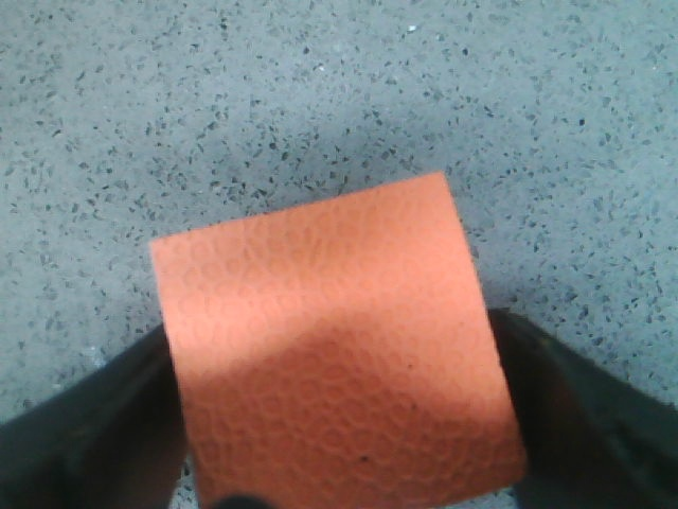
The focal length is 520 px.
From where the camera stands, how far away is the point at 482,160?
17.2 cm

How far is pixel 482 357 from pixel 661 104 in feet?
0.445

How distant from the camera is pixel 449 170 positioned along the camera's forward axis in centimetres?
17.1

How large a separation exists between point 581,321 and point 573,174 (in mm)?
48

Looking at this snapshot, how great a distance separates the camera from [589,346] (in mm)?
159

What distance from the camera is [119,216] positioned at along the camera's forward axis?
16.3 cm

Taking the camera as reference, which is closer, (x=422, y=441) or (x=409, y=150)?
(x=422, y=441)

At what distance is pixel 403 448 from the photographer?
92mm

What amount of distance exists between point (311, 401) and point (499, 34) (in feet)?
0.484

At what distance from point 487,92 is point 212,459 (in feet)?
0.471

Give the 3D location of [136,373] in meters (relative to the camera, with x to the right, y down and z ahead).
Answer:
(-0.034, 0.024, 0.087)

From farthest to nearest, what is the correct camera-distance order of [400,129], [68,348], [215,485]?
[400,129] > [68,348] > [215,485]

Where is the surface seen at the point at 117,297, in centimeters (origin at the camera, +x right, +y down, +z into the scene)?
(-6.7, 2.0, 15.7)

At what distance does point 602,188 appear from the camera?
0.171 meters

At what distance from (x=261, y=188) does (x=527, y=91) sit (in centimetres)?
9.6

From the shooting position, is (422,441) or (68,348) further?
(68,348)

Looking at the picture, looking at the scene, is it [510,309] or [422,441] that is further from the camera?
[510,309]

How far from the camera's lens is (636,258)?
16.6cm

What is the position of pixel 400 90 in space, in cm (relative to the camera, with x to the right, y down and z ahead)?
(2.1, -4.8, 17.7)

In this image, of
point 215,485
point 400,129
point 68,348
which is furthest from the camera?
point 400,129

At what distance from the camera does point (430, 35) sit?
0.182 meters

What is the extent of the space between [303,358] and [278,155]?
0.295 feet

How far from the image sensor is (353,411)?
93 mm
